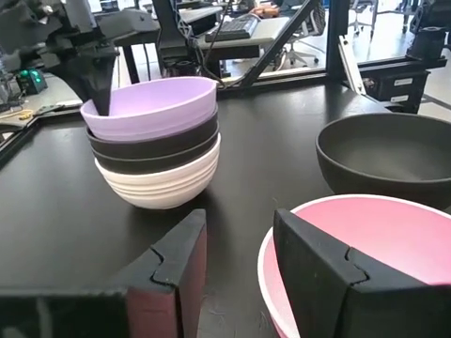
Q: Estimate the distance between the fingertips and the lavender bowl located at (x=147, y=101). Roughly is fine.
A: Roughly 32 cm.
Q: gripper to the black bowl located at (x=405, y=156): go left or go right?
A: Right.
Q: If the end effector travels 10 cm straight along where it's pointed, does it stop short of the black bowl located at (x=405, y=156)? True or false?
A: True.
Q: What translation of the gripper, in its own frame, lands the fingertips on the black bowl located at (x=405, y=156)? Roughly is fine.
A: 21 cm right; 5 cm down; 24 cm forward.
